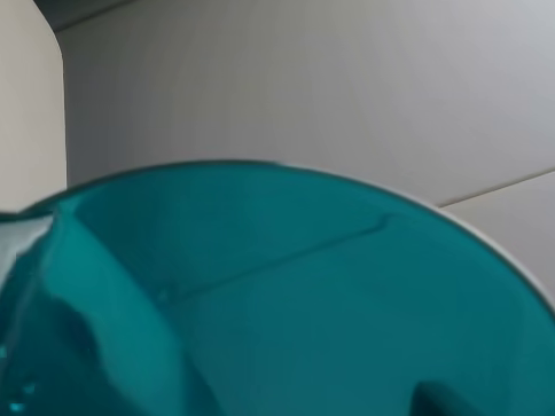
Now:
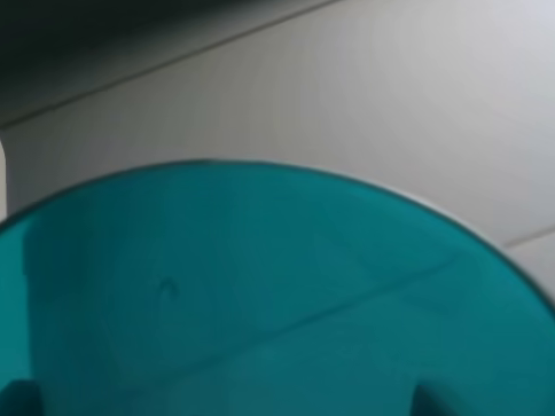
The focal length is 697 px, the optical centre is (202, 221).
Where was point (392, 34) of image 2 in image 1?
out of view
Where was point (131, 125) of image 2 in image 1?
[189, 26]
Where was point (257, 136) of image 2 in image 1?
[323, 39]
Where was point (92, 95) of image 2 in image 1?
out of view
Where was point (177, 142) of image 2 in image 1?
[237, 44]
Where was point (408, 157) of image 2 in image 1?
[487, 63]
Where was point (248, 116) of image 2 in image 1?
[314, 17]
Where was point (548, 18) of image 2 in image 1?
out of view
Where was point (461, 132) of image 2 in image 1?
[546, 37]
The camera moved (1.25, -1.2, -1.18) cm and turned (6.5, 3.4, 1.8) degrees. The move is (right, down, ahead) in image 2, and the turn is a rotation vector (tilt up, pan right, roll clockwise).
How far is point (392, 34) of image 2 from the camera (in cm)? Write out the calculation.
In image 1: out of view, so can't triangulate
Estimated depth ≈ 64.5 cm
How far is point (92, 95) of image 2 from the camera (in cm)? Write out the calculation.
In image 1: out of view, so can't triangulate
Estimated depth ≈ 70.0 cm
